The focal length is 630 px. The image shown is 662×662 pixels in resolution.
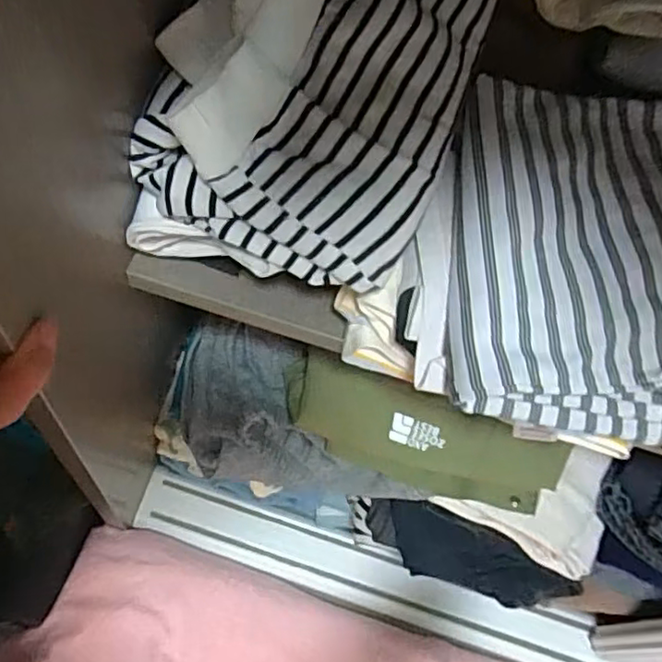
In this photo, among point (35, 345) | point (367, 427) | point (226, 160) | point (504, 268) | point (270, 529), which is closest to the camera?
point (35, 345)

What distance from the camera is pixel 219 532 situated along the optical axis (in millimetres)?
763

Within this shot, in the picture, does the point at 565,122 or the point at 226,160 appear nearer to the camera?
the point at 226,160

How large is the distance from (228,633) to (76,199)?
20.26 inches

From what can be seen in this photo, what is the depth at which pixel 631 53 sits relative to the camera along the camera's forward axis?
43.9cm

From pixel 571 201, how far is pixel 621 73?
11.2 cm

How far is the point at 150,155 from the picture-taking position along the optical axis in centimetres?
37.1

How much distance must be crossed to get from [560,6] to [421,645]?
0.649m

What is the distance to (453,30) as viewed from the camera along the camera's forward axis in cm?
40.4

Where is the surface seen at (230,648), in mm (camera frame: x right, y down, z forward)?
(-115, 341, 684)

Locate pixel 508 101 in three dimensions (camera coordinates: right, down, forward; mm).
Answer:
(108, -147, 411)

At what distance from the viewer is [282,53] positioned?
14.50 inches

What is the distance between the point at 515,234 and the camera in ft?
1.289

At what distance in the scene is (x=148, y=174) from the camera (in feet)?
1.234

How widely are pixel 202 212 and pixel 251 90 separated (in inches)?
2.99

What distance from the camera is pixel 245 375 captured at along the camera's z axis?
59.1cm

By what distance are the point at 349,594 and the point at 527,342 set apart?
48.6cm

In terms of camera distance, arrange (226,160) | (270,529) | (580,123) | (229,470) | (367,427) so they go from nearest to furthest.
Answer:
(226,160) → (580,123) → (367,427) → (229,470) → (270,529)

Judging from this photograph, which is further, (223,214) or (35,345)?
(223,214)

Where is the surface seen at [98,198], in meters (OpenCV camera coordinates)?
(-0.152, -0.085, 0.387)

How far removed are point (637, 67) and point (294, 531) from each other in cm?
58.9

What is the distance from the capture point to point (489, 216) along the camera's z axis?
0.396m

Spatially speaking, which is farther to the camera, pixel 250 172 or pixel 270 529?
pixel 270 529
